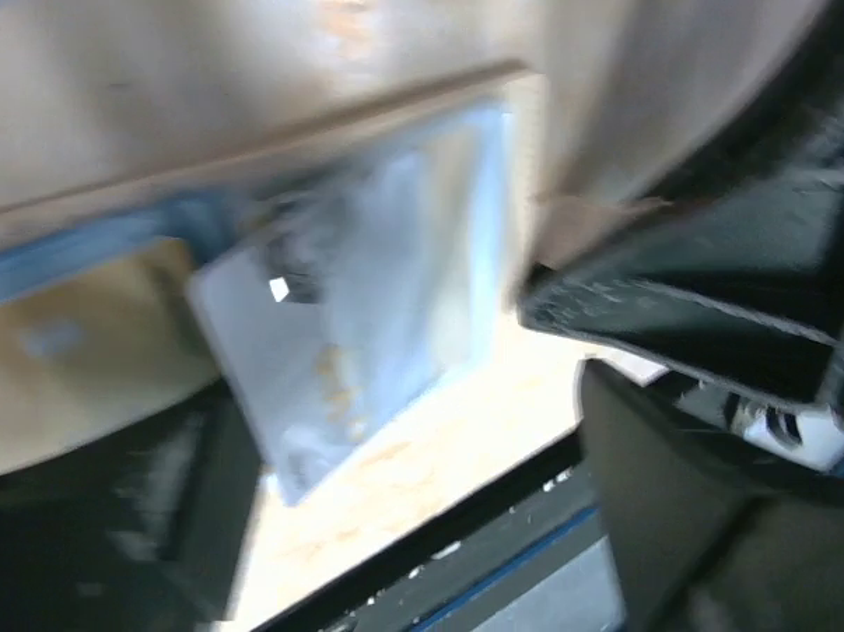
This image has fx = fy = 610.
Query: Trimming a strip off just one side edge, which side, right or left, would you crop to cut out the black base rail at x=448, y=520 but keep the golden-yellow credit card at x=0, y=381?
Result: right
Query: If the only one of the black base rail at x=448, y=520 and the pale glossy card at x=378, y=297 left unmoved is the one nearest the lens, is the black base rail at x=448, y=520 left unmoved?
Result: no
Query: If I exchange the positions of the golden-yellow credit card at x=0, y=381 and the black base rail at x=448, y=520, which way does the golden-yellow credit card at x=0, y=381 travel in this photo, right or left?
Result: right
